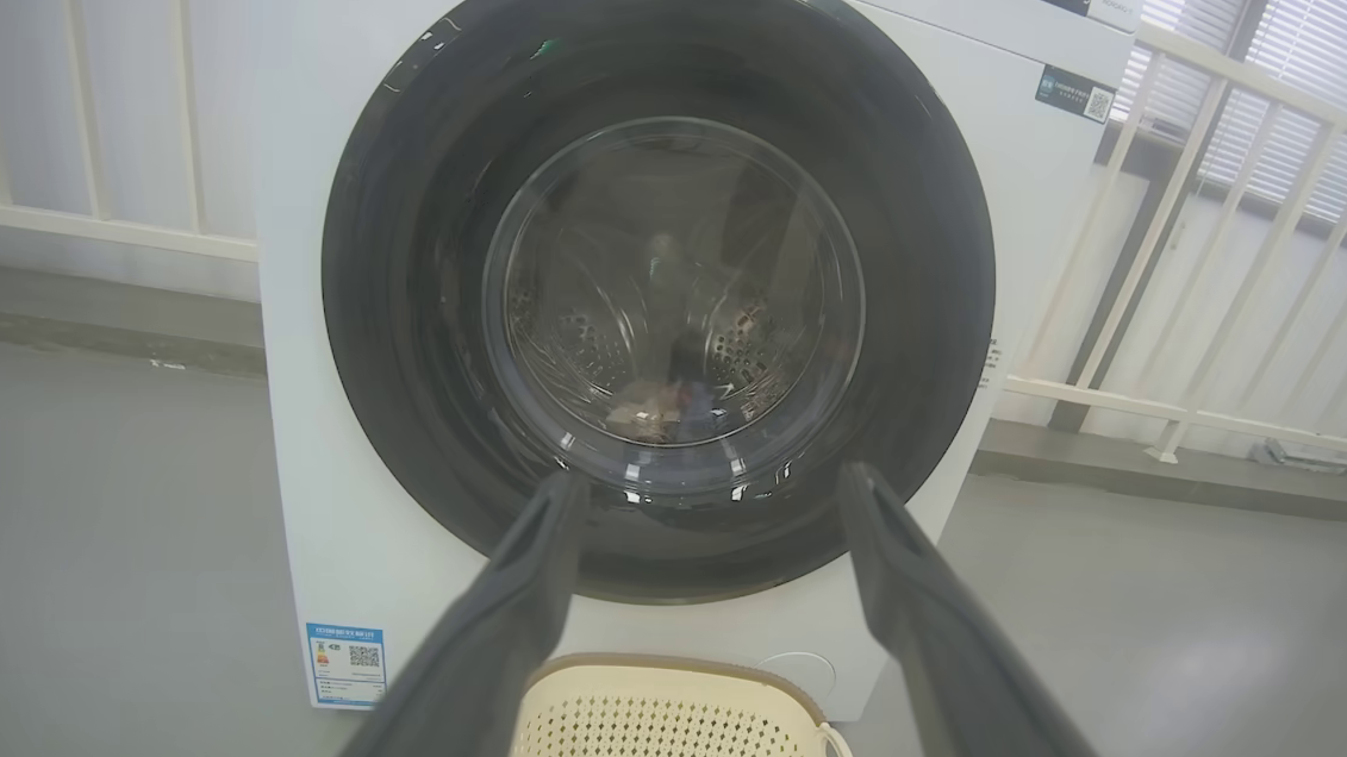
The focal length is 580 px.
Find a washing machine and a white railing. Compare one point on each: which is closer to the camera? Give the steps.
Washing machine: at (668, 192), depth ≈ 42.5 cm
White railing: at (1188, 410), depth ≈ 175.7 cm
Depths: 42.5 < 175.7
Answer: washing machine
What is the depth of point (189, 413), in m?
1.016
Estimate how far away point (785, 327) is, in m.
0.484
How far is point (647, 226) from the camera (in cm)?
43.6
